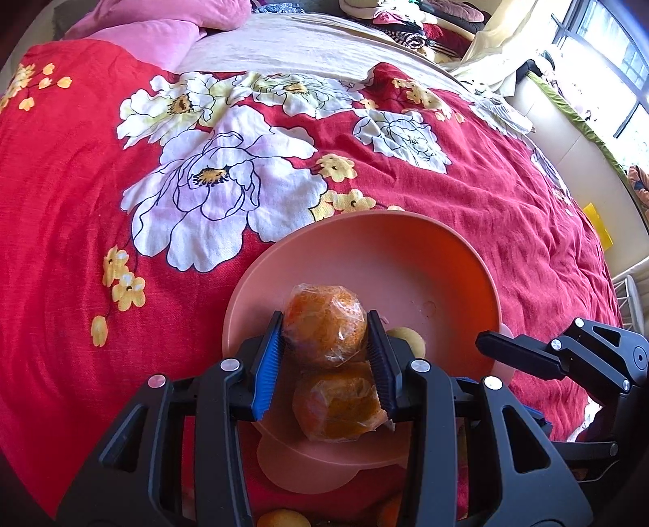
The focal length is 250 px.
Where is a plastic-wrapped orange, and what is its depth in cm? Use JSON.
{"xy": [325, 321], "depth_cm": 9.8}
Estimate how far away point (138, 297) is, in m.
0.109
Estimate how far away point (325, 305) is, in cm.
10.1
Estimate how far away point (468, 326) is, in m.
0.132
